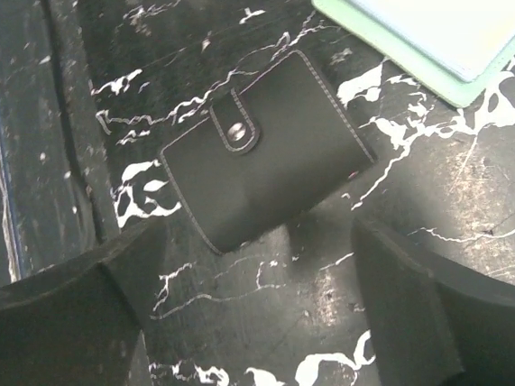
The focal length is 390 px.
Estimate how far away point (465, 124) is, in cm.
19.9
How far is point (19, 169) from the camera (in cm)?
30.9
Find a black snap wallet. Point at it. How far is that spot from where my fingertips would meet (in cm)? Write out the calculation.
Where the fingertips would meet: at (258, 223), depth ≈ 14.9 cm
Black snap wallet: at (268, 165), depth ≈ 20.4 cm
Forward = object depth - fingertip depth = 20.4 - 14.9 = 5.5 cm
Right of the fingertips ≈ 0.5 cm
Down from the fingertips ≈ -2.3 cm
Straight-line distance = √(forward² + right² + down²) = √(5.5² + 0.5² + (-2.3)²) = 6.0 cm
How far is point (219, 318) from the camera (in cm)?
24.0
